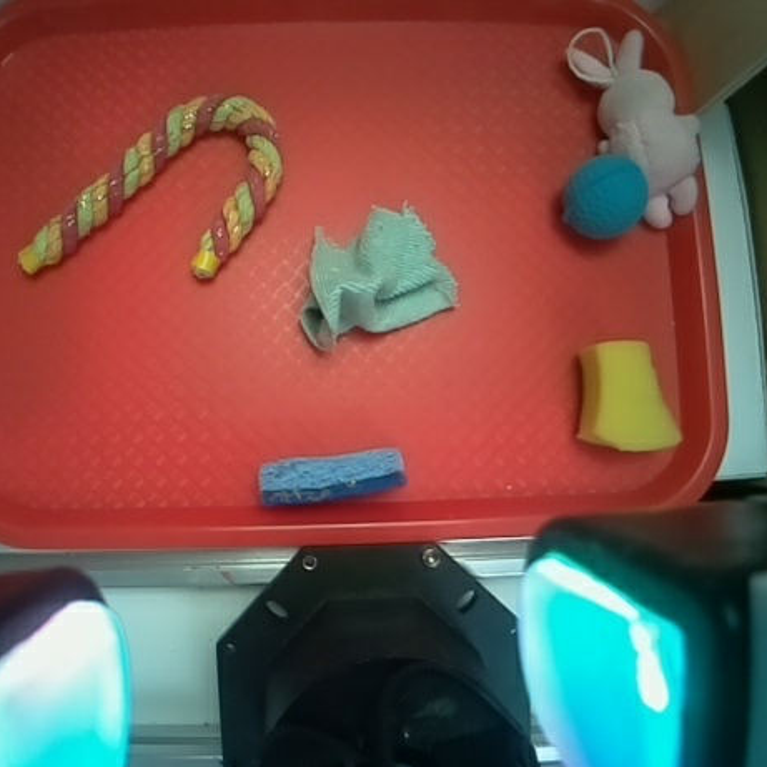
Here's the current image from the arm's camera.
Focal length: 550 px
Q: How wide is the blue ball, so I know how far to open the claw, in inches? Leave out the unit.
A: 1.6
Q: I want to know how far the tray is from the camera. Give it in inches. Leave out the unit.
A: 11.3
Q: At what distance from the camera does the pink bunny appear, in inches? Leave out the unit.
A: 10.5
